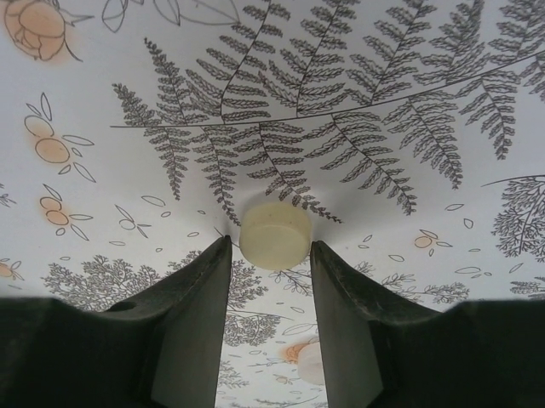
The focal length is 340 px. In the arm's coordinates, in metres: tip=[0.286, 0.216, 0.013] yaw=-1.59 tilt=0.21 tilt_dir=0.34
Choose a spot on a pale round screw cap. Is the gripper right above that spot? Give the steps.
Pale round screw cap: at (277, 229)
Going straight down, the gripper lands at: (270, 245)
Gap right in the image ≈ 0.003 m
Gap up in the image ≈ 0.017 m
Image right, in the arm's axes = (cos(yaw), sin(yaw)) = (cos(-1.59), sin(-1.59)) = (-0.019, -1.000)
Image up, in the arm's axes = (-sin(yaw), cos(yaw)) = (1.000, -0.019)
Move = gap right × image right + gap up × image up = 0.003 × (-0.019, -1.000) + 0.017 × (1.000, -0.019) = (0.017, -0.003) m
New position = tip + move = (0.286, 0.216) + (0.017, -0.003) = (0.303, 0.213) m
Length of the move = √(0.017² + (-0.003)²) = 0.017 m
Lined up (within 0.02 m)? 0.017 < 0.02, so yes
